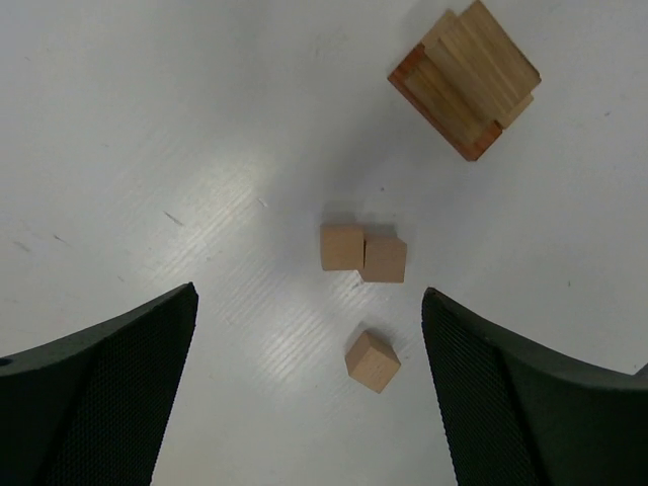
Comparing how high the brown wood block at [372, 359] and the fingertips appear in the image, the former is lower.
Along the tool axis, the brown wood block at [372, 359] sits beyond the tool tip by 0.043 m.
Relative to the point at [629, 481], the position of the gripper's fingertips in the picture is higher.
